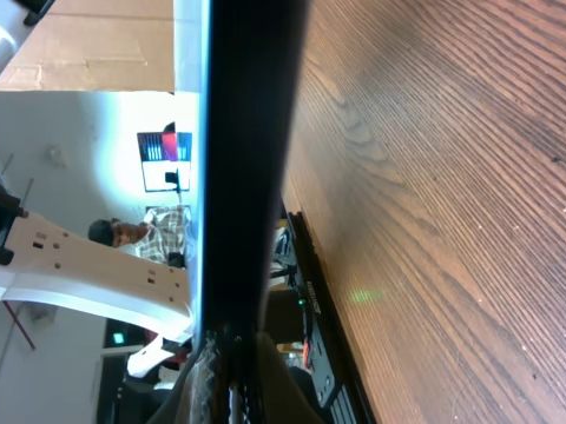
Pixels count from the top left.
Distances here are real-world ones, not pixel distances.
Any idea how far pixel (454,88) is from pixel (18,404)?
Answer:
roughly 393.3 cm
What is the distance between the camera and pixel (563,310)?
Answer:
17.7 cm, roughly.
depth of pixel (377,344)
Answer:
Depth: 34.8 cm.
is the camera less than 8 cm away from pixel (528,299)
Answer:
no
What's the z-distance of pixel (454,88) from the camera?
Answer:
Estimated at 23.6 cm.
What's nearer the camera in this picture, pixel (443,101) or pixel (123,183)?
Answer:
Pixel (443,101) is nearer.
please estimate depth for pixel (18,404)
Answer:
Estimated at 295.6 cm.
